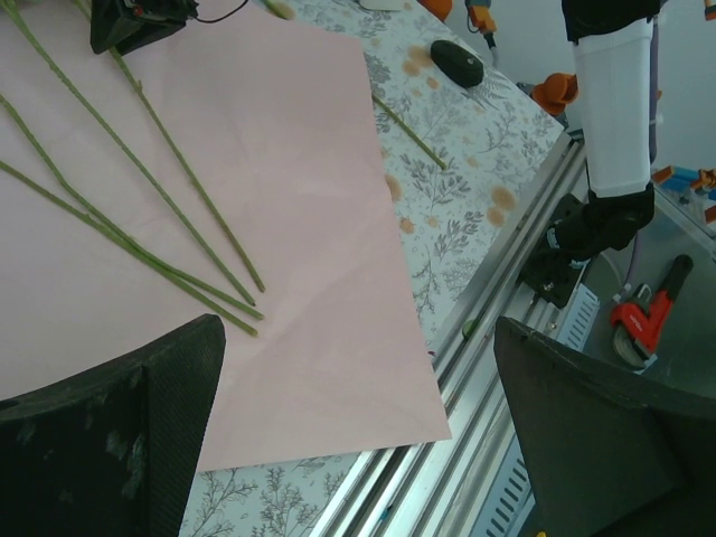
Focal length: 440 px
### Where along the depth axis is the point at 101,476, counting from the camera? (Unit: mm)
About 79 mm.

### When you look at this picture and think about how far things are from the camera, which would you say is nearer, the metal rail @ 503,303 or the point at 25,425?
The point at 25,425 is closer to the camera.

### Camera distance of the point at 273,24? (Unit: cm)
That's 59 cm.

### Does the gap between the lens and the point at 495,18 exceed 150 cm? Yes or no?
no

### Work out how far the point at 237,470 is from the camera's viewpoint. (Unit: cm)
It's about 35 cm away.

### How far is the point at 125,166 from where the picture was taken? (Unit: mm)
The depth is 423 mm.

